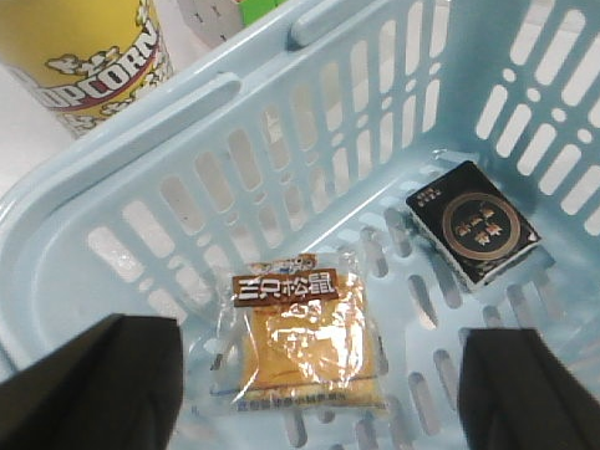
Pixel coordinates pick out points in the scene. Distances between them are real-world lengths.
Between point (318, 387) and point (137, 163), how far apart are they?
0.157m

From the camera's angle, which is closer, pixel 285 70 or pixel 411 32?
pixel 285 70

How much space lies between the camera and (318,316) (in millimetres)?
344

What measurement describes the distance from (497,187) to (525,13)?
0.444ft

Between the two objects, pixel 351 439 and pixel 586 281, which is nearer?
pixel 351 439

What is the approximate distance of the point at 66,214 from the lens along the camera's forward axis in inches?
9.95

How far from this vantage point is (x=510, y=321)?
38.4 centimetres

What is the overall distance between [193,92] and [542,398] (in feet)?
0.660

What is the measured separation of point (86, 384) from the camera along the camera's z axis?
3.68 inches

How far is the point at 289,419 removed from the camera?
372 mm

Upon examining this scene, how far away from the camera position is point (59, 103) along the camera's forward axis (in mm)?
393

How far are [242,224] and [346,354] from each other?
0.094 meters

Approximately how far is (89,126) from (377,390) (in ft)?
0.849

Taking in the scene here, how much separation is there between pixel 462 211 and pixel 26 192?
0.255 metres

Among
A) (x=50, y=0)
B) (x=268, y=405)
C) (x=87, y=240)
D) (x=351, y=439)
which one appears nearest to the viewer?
(x=87, y=240)

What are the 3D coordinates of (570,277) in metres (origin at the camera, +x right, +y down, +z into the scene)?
(0.176, 0.034, 0.390)

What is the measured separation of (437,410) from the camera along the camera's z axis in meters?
0.366

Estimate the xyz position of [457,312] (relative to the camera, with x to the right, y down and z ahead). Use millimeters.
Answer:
(101, 56, 389)

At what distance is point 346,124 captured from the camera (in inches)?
13.53

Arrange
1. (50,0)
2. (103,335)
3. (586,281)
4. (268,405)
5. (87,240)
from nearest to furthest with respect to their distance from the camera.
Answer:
1. (103,335)
2. (87,240)
3. (50,0)
4. (268,405)
5. (586,281)

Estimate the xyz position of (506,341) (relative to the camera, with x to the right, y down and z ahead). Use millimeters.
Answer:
(35, 20, 104)

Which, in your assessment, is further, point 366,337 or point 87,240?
point 366,337

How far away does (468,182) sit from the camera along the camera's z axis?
39.6cm
